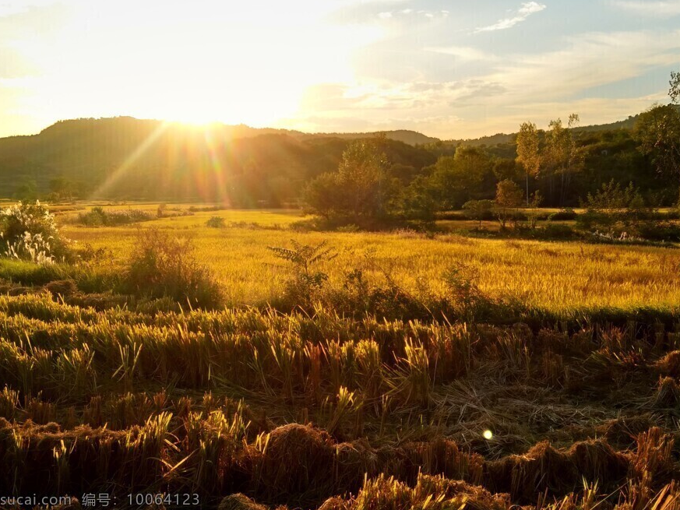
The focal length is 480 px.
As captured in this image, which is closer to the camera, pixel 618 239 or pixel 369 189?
pixel 618 239

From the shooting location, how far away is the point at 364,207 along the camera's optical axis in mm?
44010

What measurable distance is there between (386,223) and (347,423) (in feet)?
125

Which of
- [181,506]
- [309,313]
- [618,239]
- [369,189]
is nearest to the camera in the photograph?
[181,506]

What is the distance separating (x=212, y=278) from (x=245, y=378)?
5.40m

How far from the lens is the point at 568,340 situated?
5019mm

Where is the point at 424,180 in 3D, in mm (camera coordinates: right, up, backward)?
(11457, 10138, -65301)

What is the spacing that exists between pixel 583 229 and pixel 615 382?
32.3 metres

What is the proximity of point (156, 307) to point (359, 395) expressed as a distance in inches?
167

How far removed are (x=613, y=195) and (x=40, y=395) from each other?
36.0m

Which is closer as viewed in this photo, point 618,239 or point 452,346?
point 452,346

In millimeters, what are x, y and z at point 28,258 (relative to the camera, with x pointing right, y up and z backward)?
(-7538, -94, -12051)

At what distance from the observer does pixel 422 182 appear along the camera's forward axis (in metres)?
62.0

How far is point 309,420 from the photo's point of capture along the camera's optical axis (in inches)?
147

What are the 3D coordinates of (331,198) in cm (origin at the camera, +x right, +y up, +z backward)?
(-74, 515, -4460)

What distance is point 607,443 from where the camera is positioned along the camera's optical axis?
122 inches

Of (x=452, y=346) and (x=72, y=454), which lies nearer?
(x=72, y=454)

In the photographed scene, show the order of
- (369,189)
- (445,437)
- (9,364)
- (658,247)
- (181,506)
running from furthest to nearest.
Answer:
(369,189)
(658,247)
(9,364)
(445,437)
(181,506)

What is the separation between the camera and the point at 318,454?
299 centimetres

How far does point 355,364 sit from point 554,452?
1.98 meters

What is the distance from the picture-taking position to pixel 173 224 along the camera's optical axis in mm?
34352

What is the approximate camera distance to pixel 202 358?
16.0ft

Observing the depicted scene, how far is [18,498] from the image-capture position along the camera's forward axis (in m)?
2.66
